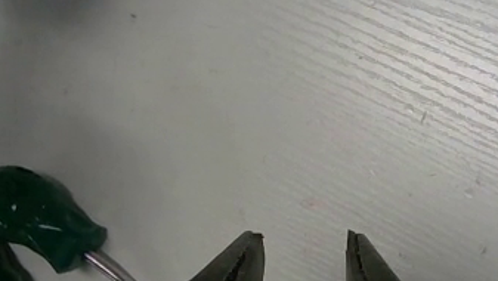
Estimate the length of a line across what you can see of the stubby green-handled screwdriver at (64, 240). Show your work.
True span ≈ 3.1 cm
Opposite edges: (50, 264), (84, 210)
Span in the image = √((84 − 50)² + (264 − 210)²) = 64 px
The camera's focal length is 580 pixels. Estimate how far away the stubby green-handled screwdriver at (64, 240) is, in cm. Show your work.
Distance = focal length × true span ÷ span in the image = 580 × 3.1 ÷ 64 = 28.1 cm
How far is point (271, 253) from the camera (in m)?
0.263
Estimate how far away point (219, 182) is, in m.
0.271
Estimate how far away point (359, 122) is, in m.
0.252
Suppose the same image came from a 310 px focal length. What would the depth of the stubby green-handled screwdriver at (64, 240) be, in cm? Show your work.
Distance = focal length × true span ÷ span in the image = 310 × 3.1 ÷ 64 = 15.0 cm
